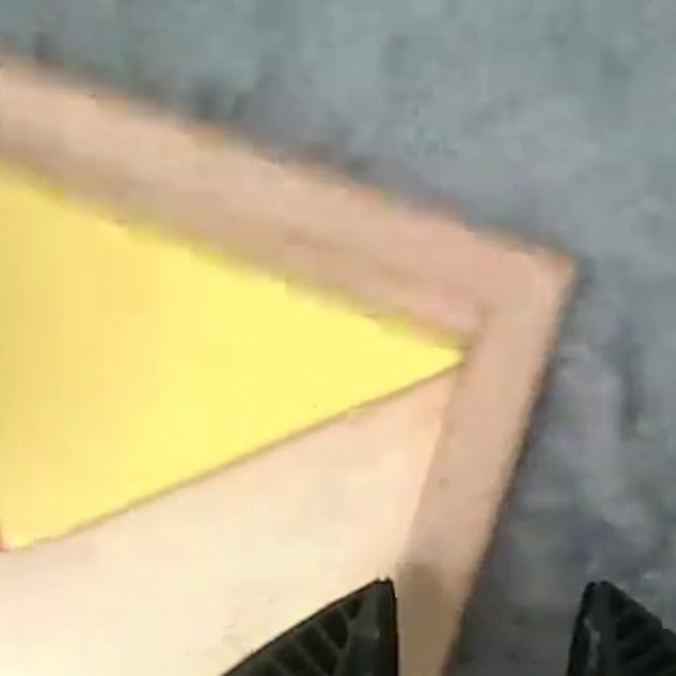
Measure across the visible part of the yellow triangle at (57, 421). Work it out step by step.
Physical span ≈ 4.9 cm
Endpoints: (7, 545), (138, 224)
Apparent span = sqrt((138 - 7)^2 + (545 - 224)^2) = 347 px
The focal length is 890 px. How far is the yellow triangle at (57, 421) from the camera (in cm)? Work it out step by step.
Distance from the camera = focal length * physical span / apparent span = 890 * 4.9 / 347 = 12.6 cm
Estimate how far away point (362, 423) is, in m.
0.136
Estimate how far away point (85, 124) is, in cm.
12.6
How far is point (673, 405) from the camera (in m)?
0.140
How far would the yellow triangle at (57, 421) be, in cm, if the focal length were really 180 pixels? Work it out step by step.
Distance from the camera = focal length * physical span / apparent span = 180 * 4.9 / 347 = 2.5 cm
